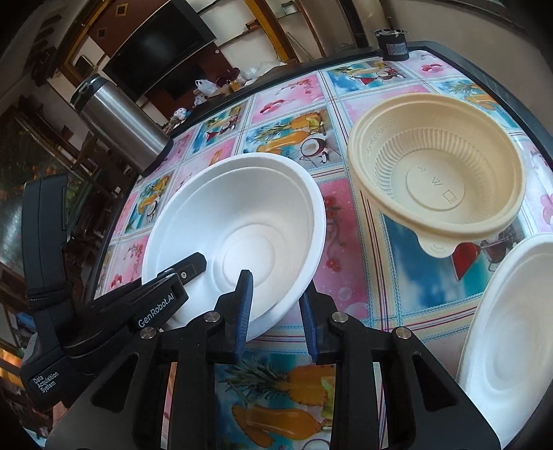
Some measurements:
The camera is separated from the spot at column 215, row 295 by 164 mm.
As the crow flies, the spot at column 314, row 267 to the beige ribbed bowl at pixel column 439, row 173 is 145 mm.
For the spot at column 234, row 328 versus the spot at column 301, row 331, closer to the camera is the spot at column 234, row 328.
